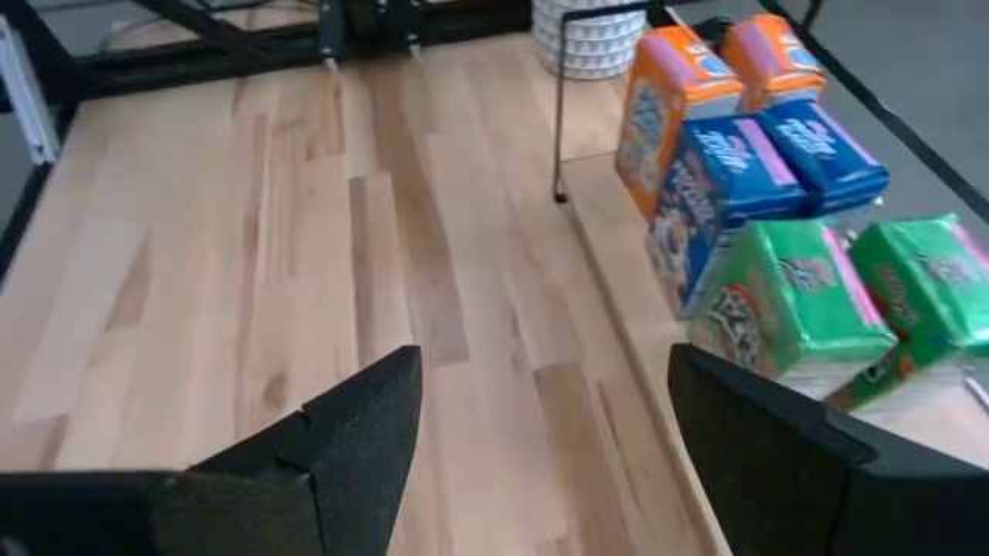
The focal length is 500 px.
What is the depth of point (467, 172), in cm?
52.2
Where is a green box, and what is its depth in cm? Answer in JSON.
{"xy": [788, 318], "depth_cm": 22.4}
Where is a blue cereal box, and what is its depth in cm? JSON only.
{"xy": [730, 184], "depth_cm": 26.8}
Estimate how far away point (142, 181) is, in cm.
53.5
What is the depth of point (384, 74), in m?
0.627
